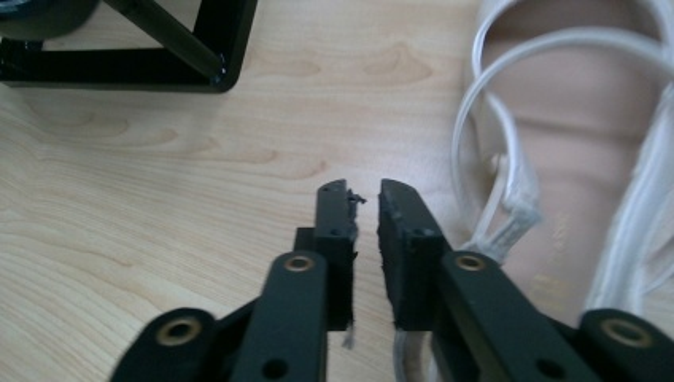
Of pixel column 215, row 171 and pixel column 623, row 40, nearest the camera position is pixel column 623, row 40.
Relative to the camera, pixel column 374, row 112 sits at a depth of 7.6 in.
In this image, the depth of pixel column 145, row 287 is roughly 8.9 in.
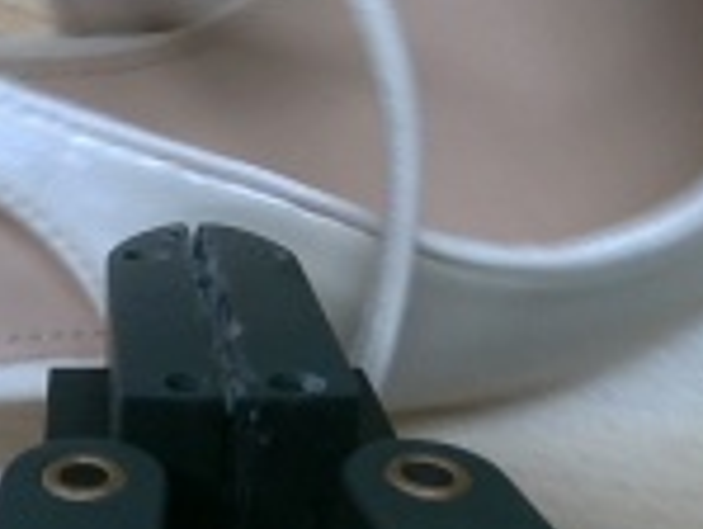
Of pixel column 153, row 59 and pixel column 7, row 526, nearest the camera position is pixel column 7, row 526.
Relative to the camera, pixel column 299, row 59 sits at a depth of 6.2 in.
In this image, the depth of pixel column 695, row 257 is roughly 5.7 in.
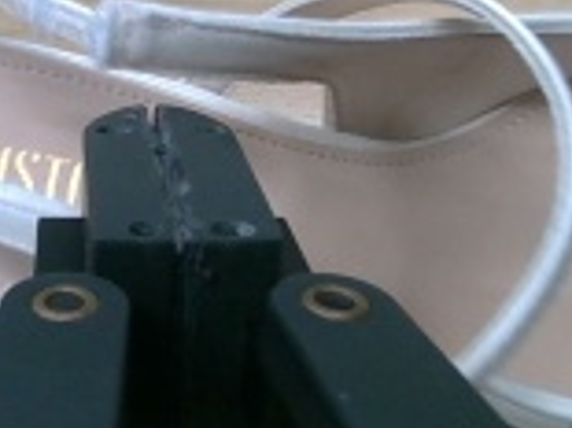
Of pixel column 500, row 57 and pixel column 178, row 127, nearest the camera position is pixel column 178, row 127.
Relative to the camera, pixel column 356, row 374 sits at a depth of 2.7 in.
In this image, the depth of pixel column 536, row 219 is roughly 7.2 in.
